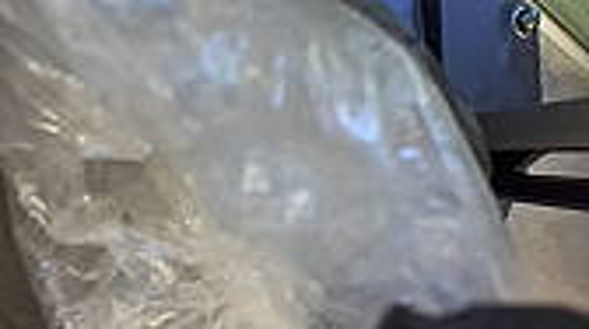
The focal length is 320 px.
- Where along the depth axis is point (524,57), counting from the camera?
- From where the picture was taken, point (524,57) is about 0.526 m away.
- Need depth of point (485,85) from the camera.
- Point (485,85) appears at a camera distance of 0.490 m.
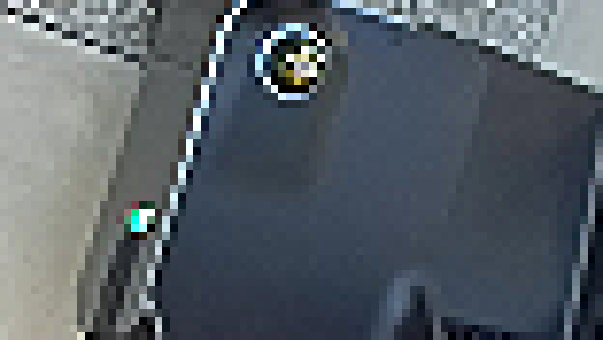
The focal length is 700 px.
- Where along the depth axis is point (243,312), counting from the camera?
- From where the picture was taken, point (243,312) is about 0.529 m away.
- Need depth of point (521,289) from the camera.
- Point (521,289) appears at a camera distance of 0.681 m.
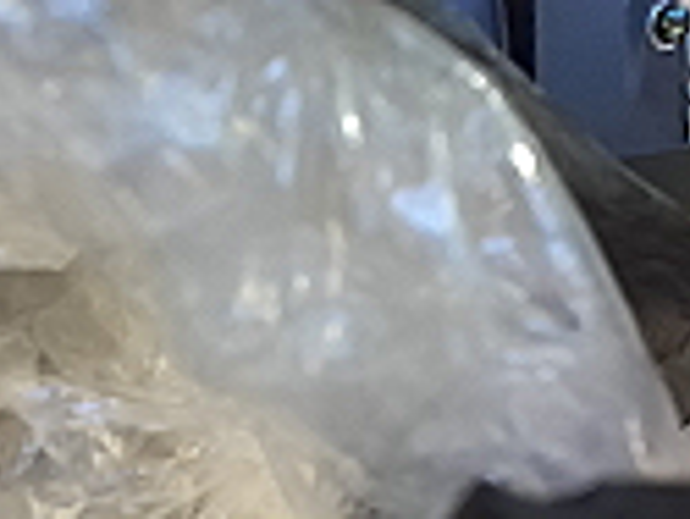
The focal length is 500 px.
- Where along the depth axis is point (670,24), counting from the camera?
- From where the picture was taken, point (670,24) is about 0.565 m away.
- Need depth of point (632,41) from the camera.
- Point (632,41) appears at a camera distance of 0.558 m.
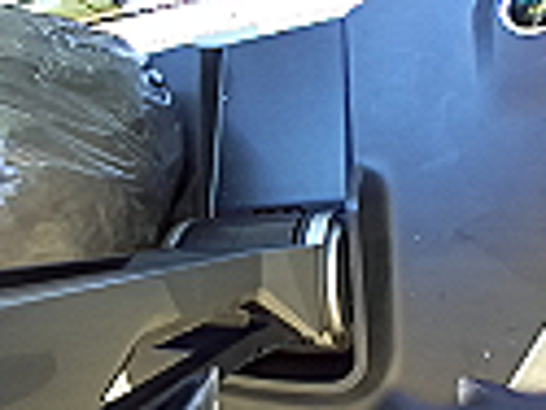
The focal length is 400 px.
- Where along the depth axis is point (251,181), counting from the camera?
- From where the picture was taken, point (251,181) is about 0.508 m away.
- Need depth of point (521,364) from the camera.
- Point (521,364) appears at a camera distance of 0.333 m.
